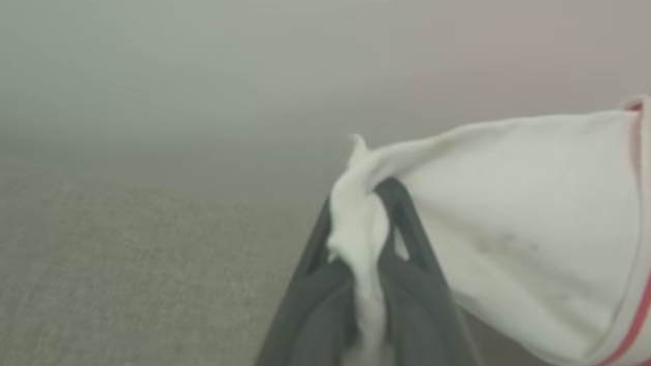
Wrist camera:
Range to the point at x=442, y=39? Spell it out.
thirty-five centimetres
Range to the point at x=224, y=166? Spell it out.
forty-four centimetres
Range to the point at x=74, y=80? Spell it out.
forty-one centimetres
Range to the point at x=281, y=73? Spell it out.
thirty-eight centimetres
Range to the point at x=386, y=112? Spell it out.
forty centimetres
Range to the point at x=83, y=322? Spell it out.
twenty-one centimetres
